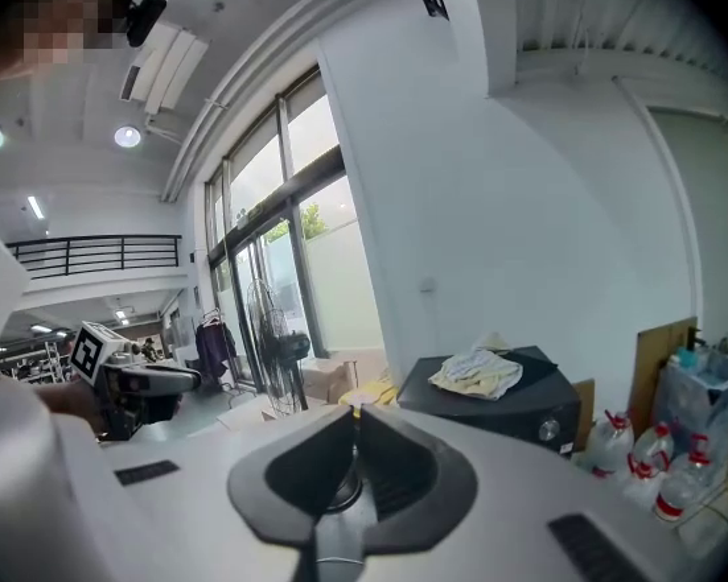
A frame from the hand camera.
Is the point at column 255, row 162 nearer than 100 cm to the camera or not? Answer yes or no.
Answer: No
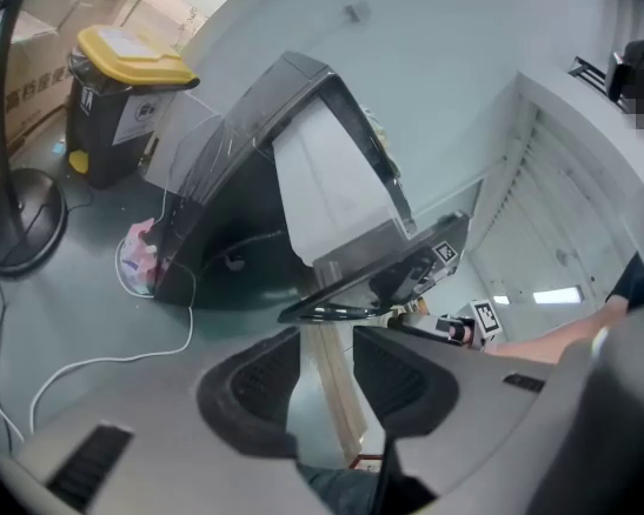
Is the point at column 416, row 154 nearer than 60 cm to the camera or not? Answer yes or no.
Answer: No
